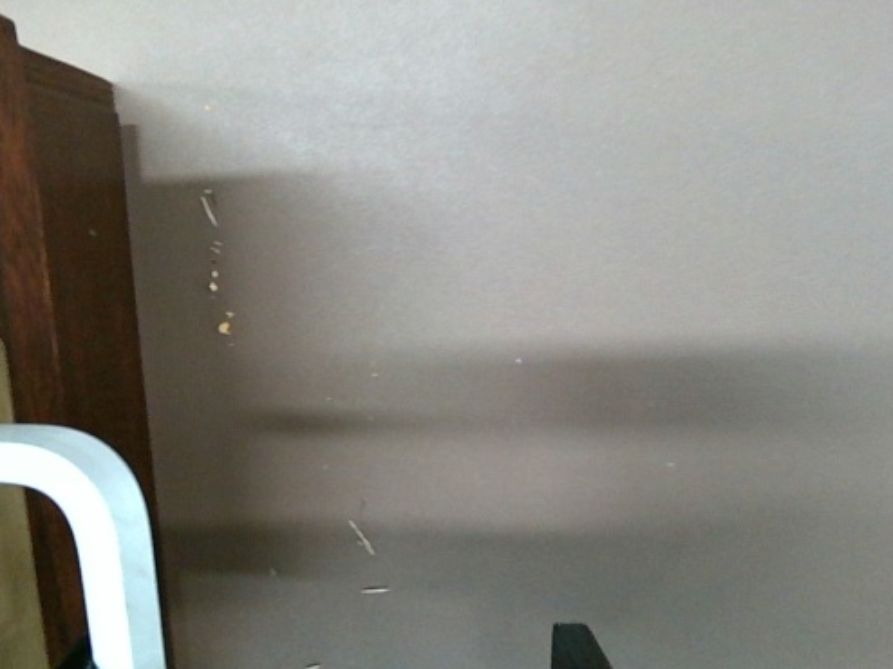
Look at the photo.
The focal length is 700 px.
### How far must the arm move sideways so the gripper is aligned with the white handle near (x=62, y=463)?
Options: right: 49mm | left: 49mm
left: 49mm

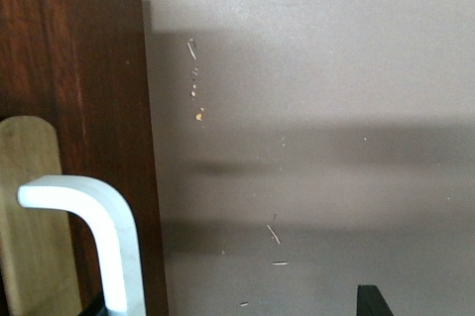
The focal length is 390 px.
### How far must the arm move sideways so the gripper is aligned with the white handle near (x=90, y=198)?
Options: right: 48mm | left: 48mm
left: 48mm

